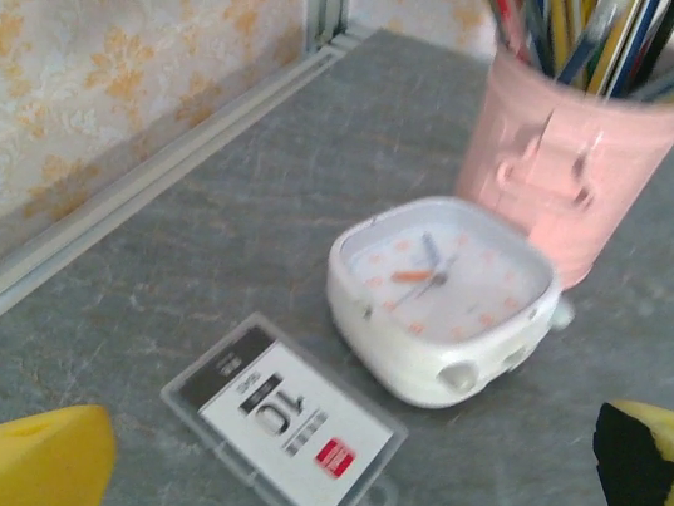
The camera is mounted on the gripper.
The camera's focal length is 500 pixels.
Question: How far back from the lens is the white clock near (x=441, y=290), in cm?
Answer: 21.9

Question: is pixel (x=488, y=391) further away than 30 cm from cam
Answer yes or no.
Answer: No.

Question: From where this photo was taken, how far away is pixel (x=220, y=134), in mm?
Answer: 348

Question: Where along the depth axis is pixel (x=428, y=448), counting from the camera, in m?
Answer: 0.207

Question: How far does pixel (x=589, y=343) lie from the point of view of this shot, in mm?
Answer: 250

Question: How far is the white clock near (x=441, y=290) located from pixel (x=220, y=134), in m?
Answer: 0.208

